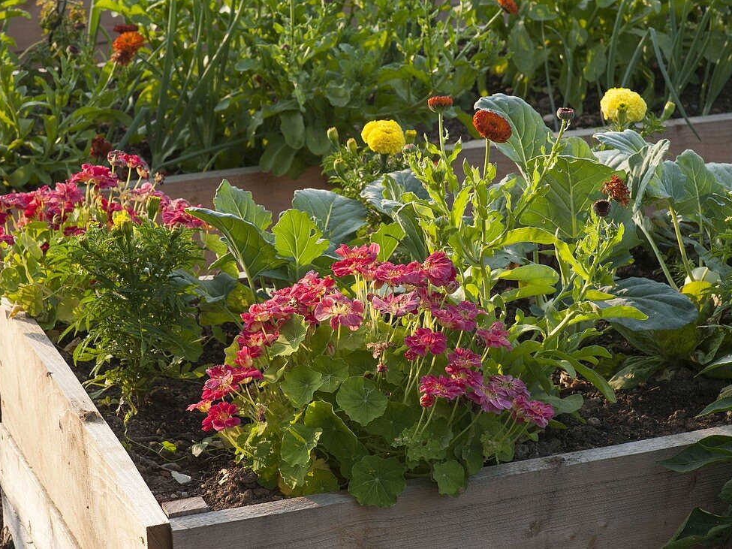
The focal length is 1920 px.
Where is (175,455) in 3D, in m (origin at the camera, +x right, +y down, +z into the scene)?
(-0.36, 0.34, 3.58)

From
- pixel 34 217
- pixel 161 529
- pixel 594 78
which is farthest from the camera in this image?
pixel 594 78

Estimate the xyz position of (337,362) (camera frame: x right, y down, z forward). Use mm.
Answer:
(-47, 146, 3190)

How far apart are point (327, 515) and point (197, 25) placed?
3495mm

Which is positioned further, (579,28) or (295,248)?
(579,28)

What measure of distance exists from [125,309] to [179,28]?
2898mm

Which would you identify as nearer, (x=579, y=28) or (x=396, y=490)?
(x=396, y=490)

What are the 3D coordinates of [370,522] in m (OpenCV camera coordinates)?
(0.01, 0.40, 3.06)

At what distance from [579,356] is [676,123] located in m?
3.56

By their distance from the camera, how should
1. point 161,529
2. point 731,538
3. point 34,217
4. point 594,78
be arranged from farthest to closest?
1. point 594,78
2. point 34,217
3. point 731,538
4. point 161,529

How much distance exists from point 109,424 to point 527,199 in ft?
3.15

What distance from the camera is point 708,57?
24.6 ft

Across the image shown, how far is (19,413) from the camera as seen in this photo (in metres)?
4.45

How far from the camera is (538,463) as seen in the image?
327 cm

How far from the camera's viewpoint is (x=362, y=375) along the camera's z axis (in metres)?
3.26

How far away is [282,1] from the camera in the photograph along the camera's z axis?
21.7 feet

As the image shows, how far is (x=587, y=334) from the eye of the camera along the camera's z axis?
11.6 ft

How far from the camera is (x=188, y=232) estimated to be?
3.95m

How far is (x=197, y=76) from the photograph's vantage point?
21.8 feet

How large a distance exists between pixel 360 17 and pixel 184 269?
2.96 meters

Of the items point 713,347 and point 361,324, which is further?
point 713,347

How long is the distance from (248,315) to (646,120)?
204cm

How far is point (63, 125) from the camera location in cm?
621
